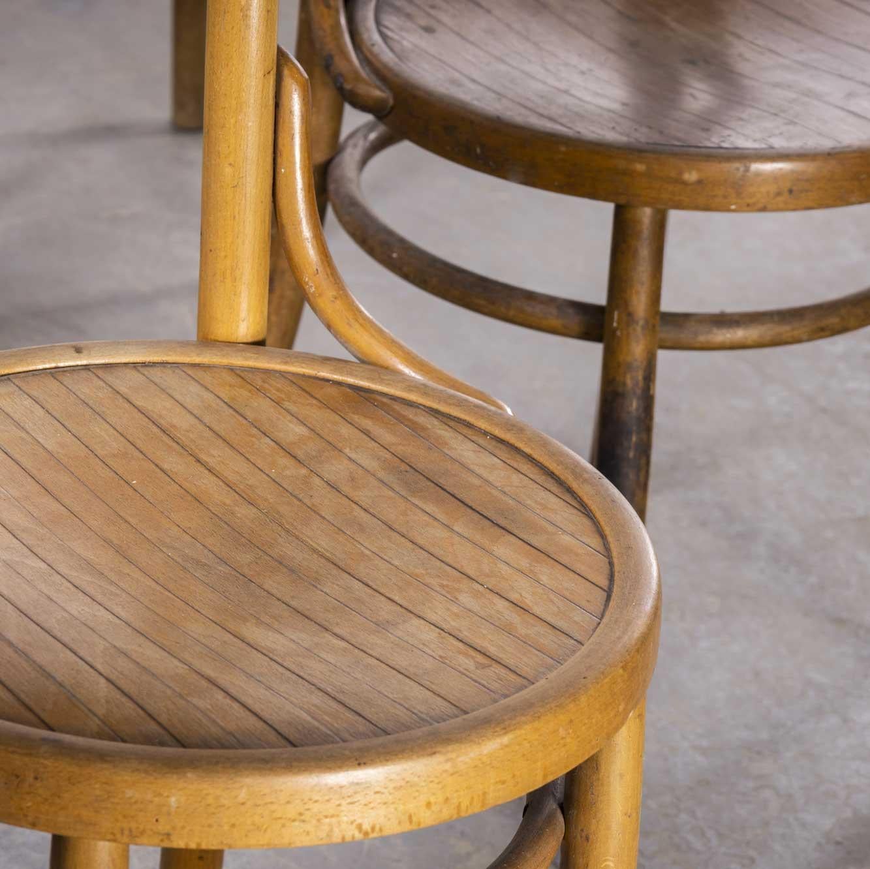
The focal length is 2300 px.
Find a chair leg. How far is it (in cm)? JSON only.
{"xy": [632, 351], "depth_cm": 138.9}
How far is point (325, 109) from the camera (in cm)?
164.5
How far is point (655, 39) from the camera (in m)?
1.452
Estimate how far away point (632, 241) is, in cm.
137.2
